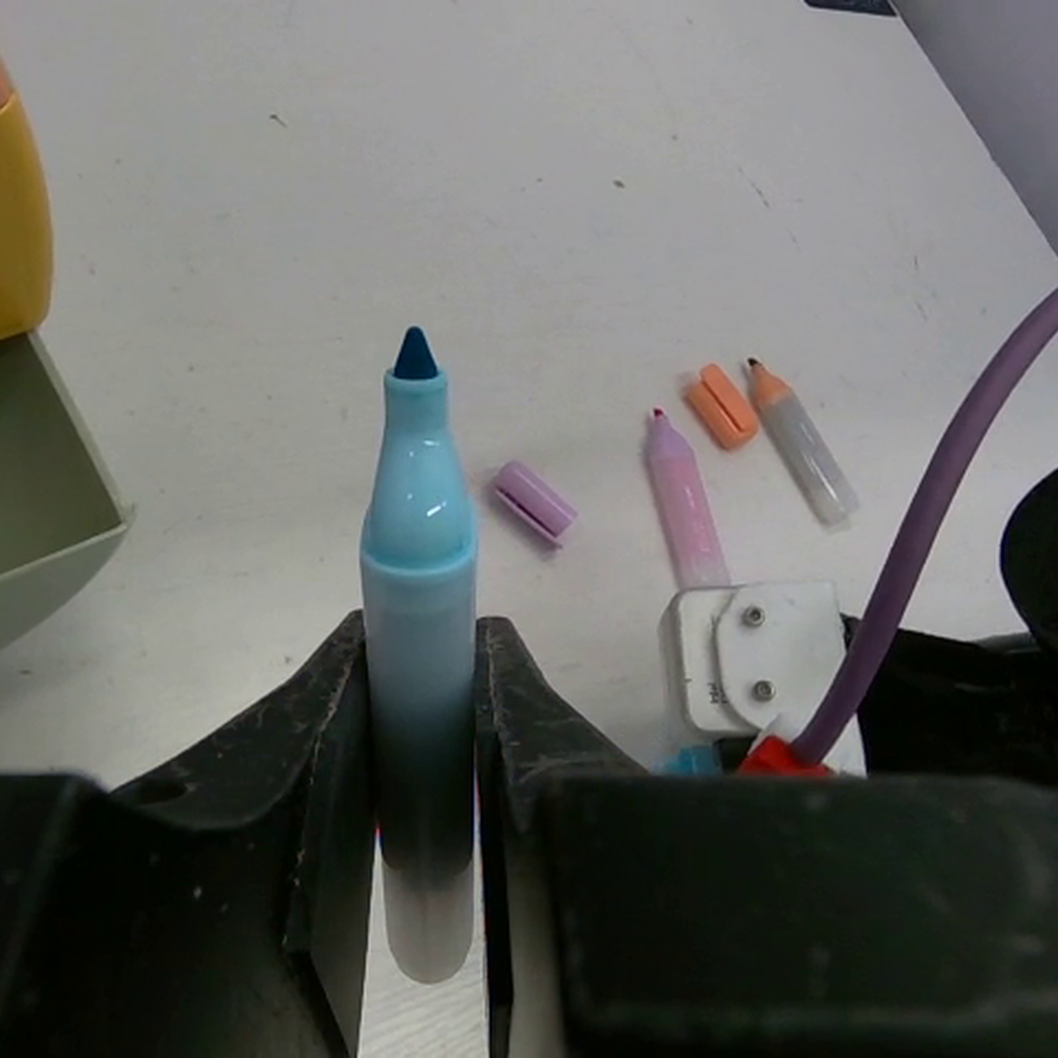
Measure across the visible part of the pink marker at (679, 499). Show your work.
Physical size ≈ 2.6 cm
Edge pixels: (655, 506), (706, 492)
Size in the image = √((706 - 655)² + (506 - 492)²) = 53 px
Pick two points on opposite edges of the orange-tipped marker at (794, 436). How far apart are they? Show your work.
Physical size ≈ 10.5 cm
Edge pixels: (750, 361), (845, 522)
Size in the image = √((845 - 750)² + (522 - 361)²) = 187 px
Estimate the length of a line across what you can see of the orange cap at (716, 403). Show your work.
Physical size ≈ 4.6 cm
Edge pixels: (694, 375), (748, 442)
Size in the image = √((748 - 694)² + (442 - 375)²) = 86 px
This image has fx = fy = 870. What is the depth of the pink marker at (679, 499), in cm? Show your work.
Depth = focal length × physical size / size in the image = 870 × 2.6 / 53 = 42.7 cm
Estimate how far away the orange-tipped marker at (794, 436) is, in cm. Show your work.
Depth = focal length × physical size / size in the image = 870 × 10.5 / 187 = 48.9 cm
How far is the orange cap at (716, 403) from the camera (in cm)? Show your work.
Depth = focal length × physical size / size in the image = 870 × 4.6 / 86 = 46.5 cm
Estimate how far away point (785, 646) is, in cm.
22.5
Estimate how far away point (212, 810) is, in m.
0.07
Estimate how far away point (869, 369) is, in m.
0.54
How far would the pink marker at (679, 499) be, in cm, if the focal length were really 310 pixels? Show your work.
Depth = focal length × physical size / size in the image = 310 × 2.6 / 53 = 15.2 cm
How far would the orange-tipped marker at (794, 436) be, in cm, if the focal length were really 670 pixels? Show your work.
Depth = focal length × physical size / size in the image = 670 × 10.5 / 187 = 37.6 cm
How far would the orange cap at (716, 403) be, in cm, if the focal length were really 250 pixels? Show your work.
Depth = focal length × physical size / size in the image = 250 × 4.6 / 86 = 13.4 cm
